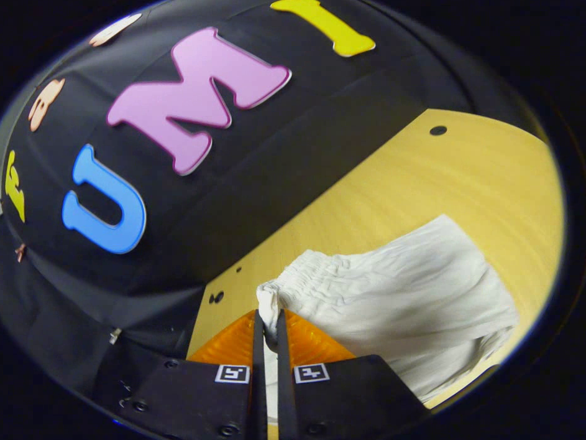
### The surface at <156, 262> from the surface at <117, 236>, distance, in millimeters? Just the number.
147

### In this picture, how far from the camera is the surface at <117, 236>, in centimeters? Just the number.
36.7

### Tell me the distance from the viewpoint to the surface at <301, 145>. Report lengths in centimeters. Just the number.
40.9

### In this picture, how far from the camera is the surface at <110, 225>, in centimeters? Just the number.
34.4

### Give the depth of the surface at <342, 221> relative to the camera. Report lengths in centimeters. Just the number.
41.7

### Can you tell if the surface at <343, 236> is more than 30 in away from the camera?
No.

